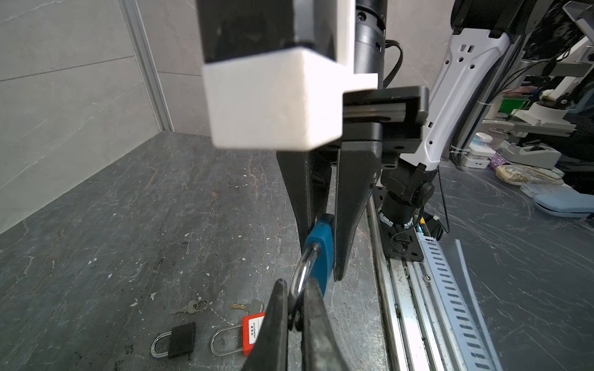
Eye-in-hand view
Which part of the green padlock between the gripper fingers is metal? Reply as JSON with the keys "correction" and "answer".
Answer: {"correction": "The padlock between the gripper fingers is blue, not green.", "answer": "Its shackle is metal."}
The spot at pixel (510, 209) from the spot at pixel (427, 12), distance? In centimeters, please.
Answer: 50.2 centimeters
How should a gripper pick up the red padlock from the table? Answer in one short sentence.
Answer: Grip it firmly by the sides of its solid body.
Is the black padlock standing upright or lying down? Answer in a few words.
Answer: Lying down on the table.
